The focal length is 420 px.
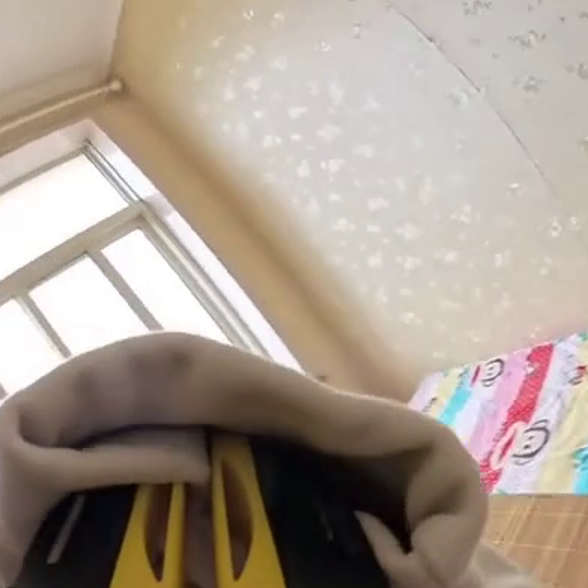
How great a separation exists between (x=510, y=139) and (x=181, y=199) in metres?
1.670

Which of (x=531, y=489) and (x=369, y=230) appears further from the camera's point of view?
(x=369, y=230)

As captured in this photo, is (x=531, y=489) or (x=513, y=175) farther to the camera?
(x=513, y=175)

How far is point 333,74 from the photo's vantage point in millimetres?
1727

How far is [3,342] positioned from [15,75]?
1.477 metres

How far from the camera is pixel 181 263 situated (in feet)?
8.038

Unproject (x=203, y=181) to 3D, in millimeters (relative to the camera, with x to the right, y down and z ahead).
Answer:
(-498, -677, 2481)

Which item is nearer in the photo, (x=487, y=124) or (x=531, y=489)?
(x=531, y=489)

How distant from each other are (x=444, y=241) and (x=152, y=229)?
1.612 m

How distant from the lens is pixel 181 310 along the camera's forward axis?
7.894 ft

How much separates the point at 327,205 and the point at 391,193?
362mm

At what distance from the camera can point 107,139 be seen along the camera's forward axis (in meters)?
2.374

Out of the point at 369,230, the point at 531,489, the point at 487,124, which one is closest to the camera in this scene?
the point at 531,489

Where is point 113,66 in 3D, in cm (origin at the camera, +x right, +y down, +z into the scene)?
(-102.1, -152.3, 244.4)

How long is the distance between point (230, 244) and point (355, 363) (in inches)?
38.40

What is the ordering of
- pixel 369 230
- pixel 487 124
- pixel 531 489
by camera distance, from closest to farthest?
pixel 531 489 < pixel 487 124 < pixel 369 230

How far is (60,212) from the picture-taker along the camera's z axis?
230.6 centimetres

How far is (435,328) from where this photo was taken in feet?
6.578

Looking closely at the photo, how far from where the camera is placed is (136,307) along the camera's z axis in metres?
2.250

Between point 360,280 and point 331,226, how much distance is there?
0.983 ft

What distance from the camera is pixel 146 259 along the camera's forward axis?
95.44 inches

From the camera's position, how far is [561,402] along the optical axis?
1.225 m

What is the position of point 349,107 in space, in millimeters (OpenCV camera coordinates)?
(253, -786, 1771)
